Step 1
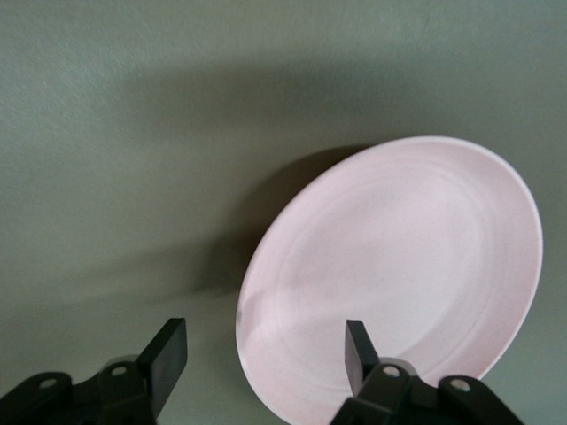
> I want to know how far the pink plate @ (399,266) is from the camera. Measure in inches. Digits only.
8.8
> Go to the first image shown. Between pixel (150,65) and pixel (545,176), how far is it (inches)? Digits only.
10.1
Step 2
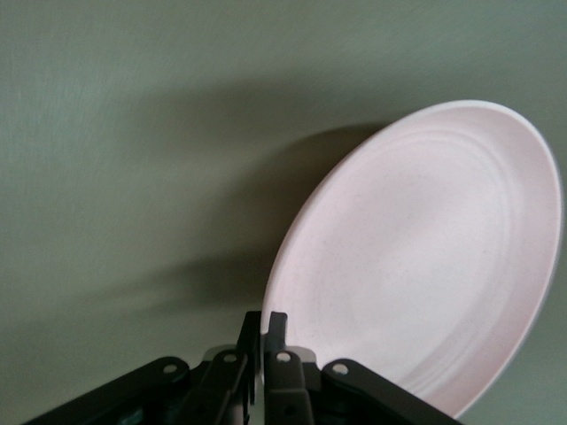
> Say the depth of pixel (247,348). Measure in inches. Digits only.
5.1
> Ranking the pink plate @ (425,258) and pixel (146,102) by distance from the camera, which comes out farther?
pink plate @ (425,258)
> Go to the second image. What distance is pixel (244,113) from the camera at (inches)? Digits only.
6.6
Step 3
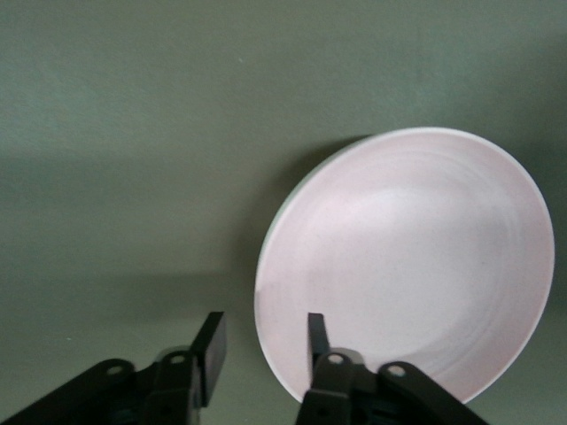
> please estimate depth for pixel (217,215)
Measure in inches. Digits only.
8.7
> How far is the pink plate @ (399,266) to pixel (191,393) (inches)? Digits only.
6.9
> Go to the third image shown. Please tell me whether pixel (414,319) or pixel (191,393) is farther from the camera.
pixel (414,319)
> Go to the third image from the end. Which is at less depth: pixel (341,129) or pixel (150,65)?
pixel (150,65)
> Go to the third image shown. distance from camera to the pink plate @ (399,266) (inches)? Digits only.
9.2
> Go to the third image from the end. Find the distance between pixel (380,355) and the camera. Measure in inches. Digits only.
9.6
